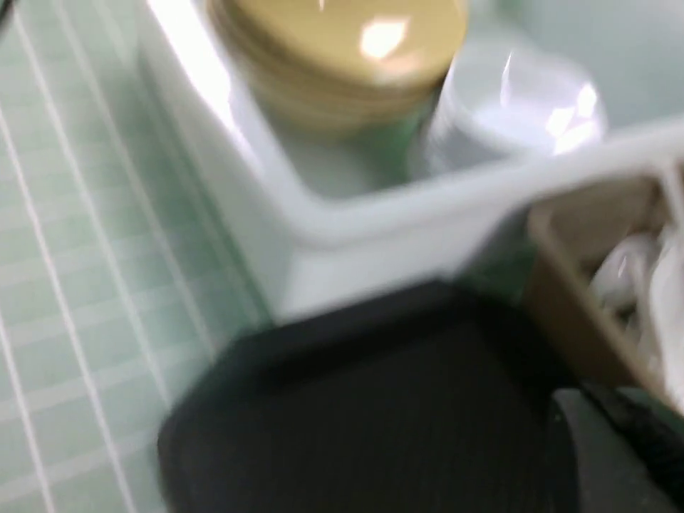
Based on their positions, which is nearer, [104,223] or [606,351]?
[606,351]

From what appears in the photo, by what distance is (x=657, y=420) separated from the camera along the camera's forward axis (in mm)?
95

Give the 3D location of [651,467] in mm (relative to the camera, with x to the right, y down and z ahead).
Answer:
(43, 29, 89)

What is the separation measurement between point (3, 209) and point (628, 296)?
507 millimetres

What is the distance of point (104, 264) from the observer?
0.50 meters

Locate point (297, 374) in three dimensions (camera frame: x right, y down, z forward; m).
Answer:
(-0.031, 0.082, 0.449)

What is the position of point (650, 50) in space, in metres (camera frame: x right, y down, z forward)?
(0.314, -0.209, 0.653)

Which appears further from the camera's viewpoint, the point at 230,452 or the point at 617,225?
the point at 617,225

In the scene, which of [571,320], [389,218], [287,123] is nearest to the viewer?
[389,218]

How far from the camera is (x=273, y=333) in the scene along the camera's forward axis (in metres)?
0.43

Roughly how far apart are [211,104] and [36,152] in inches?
8.80

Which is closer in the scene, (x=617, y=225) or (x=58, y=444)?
(x=58, y=444)

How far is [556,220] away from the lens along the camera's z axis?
467 millimetres

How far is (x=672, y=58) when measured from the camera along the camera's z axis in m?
0.64

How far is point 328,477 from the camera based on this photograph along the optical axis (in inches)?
16.51

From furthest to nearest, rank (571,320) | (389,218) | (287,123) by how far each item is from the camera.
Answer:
(287,123), (571,320), (389,218)

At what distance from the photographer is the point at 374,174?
0.60 m

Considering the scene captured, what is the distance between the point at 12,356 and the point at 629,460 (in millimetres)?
431

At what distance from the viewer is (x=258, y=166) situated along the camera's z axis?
38.6cm

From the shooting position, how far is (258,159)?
38.8 centimetres

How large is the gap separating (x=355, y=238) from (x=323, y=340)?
113 millimetres

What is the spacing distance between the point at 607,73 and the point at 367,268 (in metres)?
0.45

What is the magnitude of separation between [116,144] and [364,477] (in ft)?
1.20
